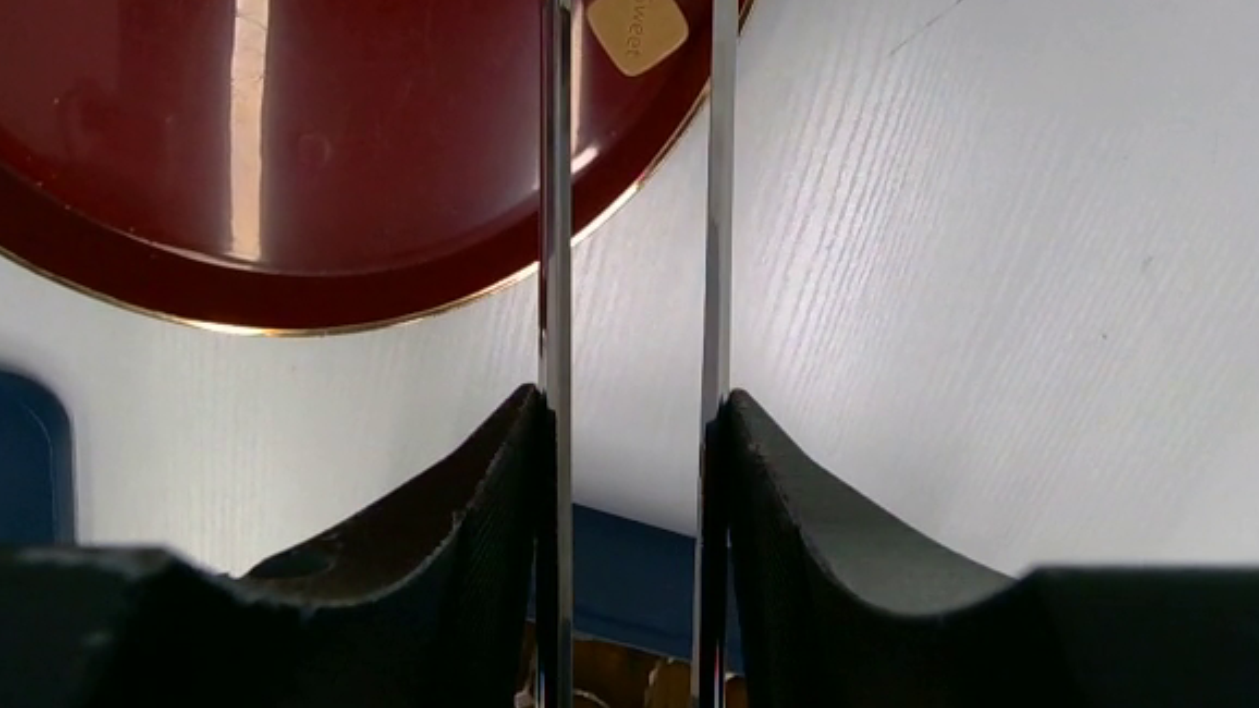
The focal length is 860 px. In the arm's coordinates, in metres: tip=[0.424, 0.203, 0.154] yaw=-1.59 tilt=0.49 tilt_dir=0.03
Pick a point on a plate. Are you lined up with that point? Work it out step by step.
Plate: at (255, 114)
Going straight down, the gripper lands at: (651, 193)
Gap right in the picture ≈ -0.123 m
Gap up in the picture ≈ 0.026 m
Picture right, in the arm's axes = (cos(yaw), sin(yaw)) = (cos(-1.59), sin(-1.59)) = (-0.019, -1.000)
Picture up, in the arm's axes = (-sin(yaw), cos(yaw)) = (1.000, -0.019)
Move = gap right × picture right + gap up × picture up = -0.123 × (-0.019, -1.000) + 0.026 × (1.000, -0.019) = (0.028, 0.123) m
Target = tip + move = (0.424, 0.203) + (0.028, 0.123) = (0.452, 0.326) m
Distance to move = √(0.028² + 0.123²) = 0.126 m
Lined up (within 0.02 m)? 0.126 ≥ 0.02, so no
